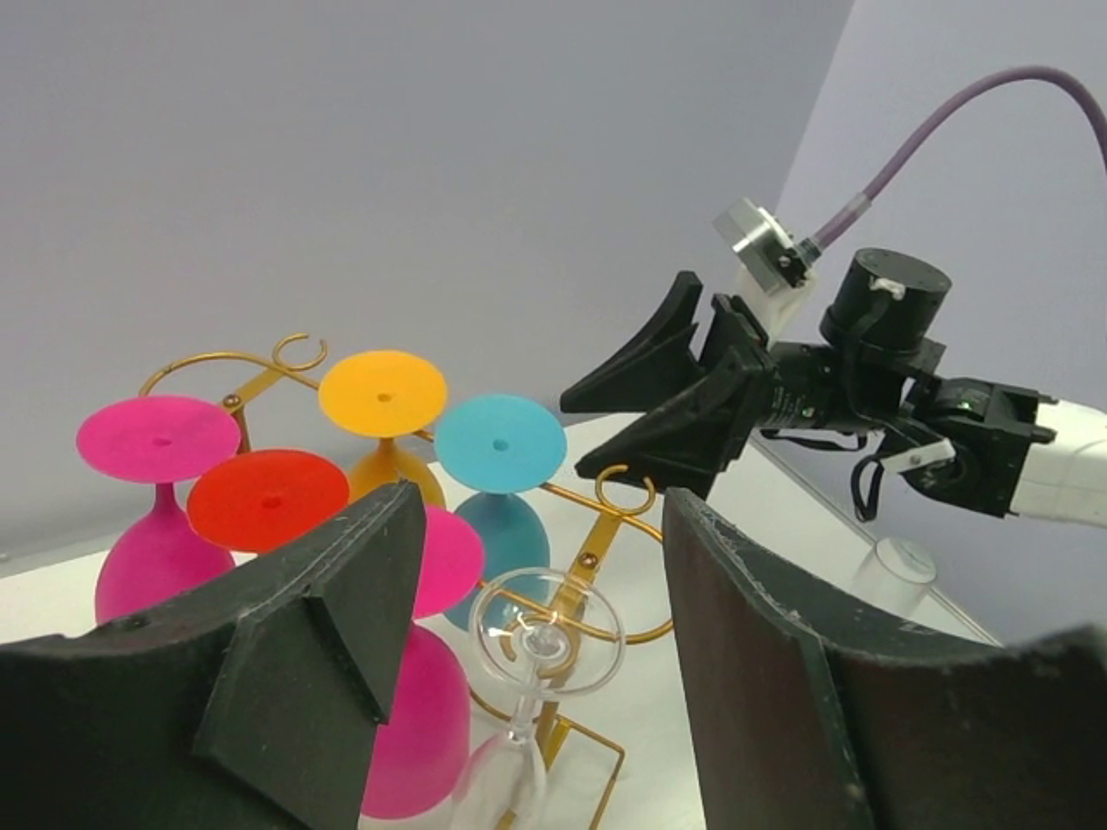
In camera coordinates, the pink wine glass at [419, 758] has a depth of 356 millimetres.
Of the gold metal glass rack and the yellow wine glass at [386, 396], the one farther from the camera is the yellow wine glass.
